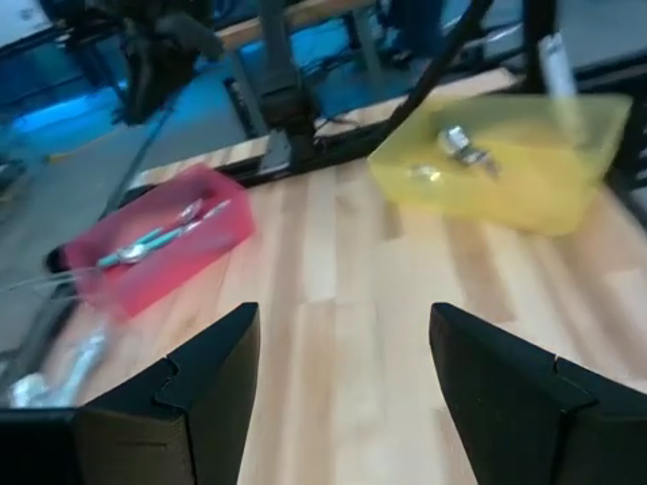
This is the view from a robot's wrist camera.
1. Depth reading at point [572, 367]?
1. 0.54 meters
2. 0.28 meters
3. 0.07 meters
4. 0.14 meters
3
2. State how much farther from the camera point [26, 326] is than point [516, 395].
1. 0.54 meters
2. 0.19 meters
3. 0.33 meters
4. 0.91 meters
1
3. Tell me how far into the scene point [537, 34] sits, measured from the camera.
1. 0.59 meters
2. 1.25 meters
3. 2.61 meters
4. 0.28 meters
1
4. Tell me the distance from the camera to point [440, 434].
1. 0.52 meters
2. 0.76 meters
3. 0.35 meters
3
